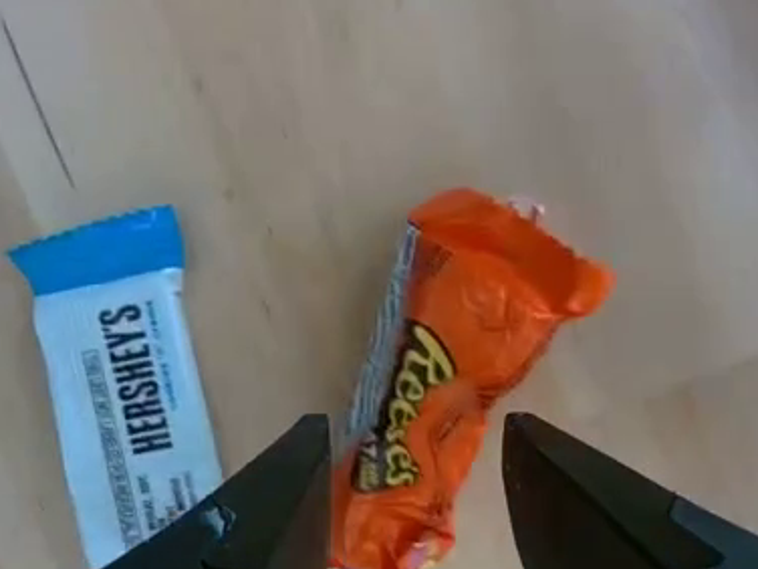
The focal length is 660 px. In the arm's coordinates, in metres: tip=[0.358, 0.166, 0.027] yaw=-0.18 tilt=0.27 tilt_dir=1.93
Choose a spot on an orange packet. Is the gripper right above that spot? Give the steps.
Orange packet: pixel (454, 382)
Going straight down, the gripper lands at: (437, 433)
Error right in the picture ≈ 0.002 m
Error up in the picture ≈ 0.010 m
Picture right, in the arm's axes = (cos(yaw), sin(yaw)) = (cos(-0.18), sin(-0.18)) = (0.984, -0.179)
Picture up, in the arm's axes = (-sin(yaw), cos(yaw)) = (0.179, 0.984)
Move = error right · picture right + error up · picture up = 0.002 · (0.984, -0.179) + 0.010 · (0.179, 0.984) = (0.004, 0.009) m
Goal = tip + move = (0.358, 0.166) + (0.004, 0.009) = (0.362, 0.175) m
Distance to move = √(0.004² + 0.009²) = 0.010 m
Lined up (within 0.02 m)? 0.010 < 0.02, so yes
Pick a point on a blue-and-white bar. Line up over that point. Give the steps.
Blue-and-white bar: pixel (134, 390)
Going straight down, the gripper lands at: (437, 433)
Error right in the picture ≈ -0.062 m
Error up in the picture ≈ 0.004 m
Picture right, in the arm's axes = (cos(yaw), sin(yaw)) = (cos(-0.18), sin(-0.18)) = (0.984, -0.179)
Picture up, in the arm's axes = (-sin(yaw), cos(yaw)) = (0.179, 0.984)
Move = error right · picture right + error up · picture up = -0.062 · (0.984, -0.179) + 0.004 · (0.179, 0.984) = (-0.060, 0.015) m
Goal = tip + move = (0.358, 0.166) + (-0.060, 0.015) = (0.298, 0.181) m
Distance to move = √((-0.060)² + 0.015²) = 0.062 m
Already lined up (within 0.02 m)? 0.062 ≥ 0.02, so no
